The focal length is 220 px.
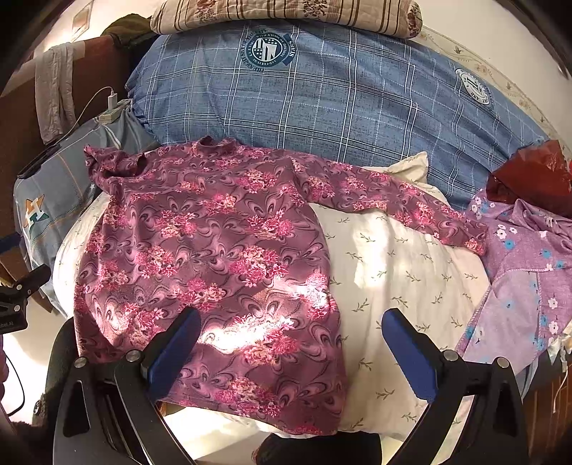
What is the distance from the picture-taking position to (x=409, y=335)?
0.265 feet

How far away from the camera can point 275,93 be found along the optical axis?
0.451 metres

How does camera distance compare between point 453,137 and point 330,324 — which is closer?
point 330,324

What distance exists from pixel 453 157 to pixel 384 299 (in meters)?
0.438

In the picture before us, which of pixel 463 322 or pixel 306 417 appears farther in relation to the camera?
pixel 463 322

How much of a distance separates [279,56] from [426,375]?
62.1 centimetres

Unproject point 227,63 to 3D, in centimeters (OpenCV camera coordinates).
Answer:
(-16.3, -48.1, 41.8)

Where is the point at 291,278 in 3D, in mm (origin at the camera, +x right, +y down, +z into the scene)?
(3, 37, 243)

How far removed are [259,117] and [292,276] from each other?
43.0 cm

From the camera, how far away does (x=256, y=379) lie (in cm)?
18.5

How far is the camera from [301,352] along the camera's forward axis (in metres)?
0.190

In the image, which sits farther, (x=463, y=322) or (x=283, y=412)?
(x=463, y=322)

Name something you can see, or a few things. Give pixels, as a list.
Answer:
- purple floral garment [528, 264]

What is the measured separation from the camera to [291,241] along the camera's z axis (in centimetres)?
27.7

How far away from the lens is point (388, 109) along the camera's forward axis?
1.345 feet

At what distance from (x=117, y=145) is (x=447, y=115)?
0.880 metres

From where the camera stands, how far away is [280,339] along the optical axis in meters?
0.202

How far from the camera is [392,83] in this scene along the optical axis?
1.218ft
